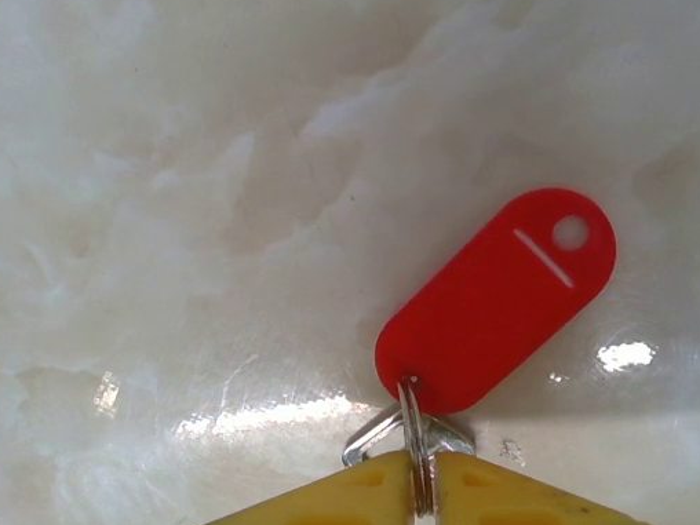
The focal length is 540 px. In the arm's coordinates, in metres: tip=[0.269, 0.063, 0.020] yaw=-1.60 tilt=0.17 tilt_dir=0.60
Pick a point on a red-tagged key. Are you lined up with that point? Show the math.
Red-tagged key: pixel (498, 301)
Where the gripper would land: (431, 437)
Error right in the image ≈ 0.011 m
Error up in the image ≈ 0.029 m
Image right, in the arm's axes = (cos(yaw), sin(yaw)) = (cos(-1.60), sin(-1.60)) = (-0.029, -1.000)
Image up, in the arm's axes = (-sin(yaw), cos(yaw)) = (1.000, -0.029)
Move = error right × image right + error up × image up = 0.011 × (-0.029, -1.000) + 0.029 × (1.000, -0.029) = (0.029, -0.012) m
Goal = tip + move = (0.269, 0.063) + (0.029, -0.012) = (0.298, 0.051) m
Length of the move = √(0.029² + (-0.012)²) = 0.031 m
Lined up (within 0.02 m)? 0.031 ≥ 0.02, so no
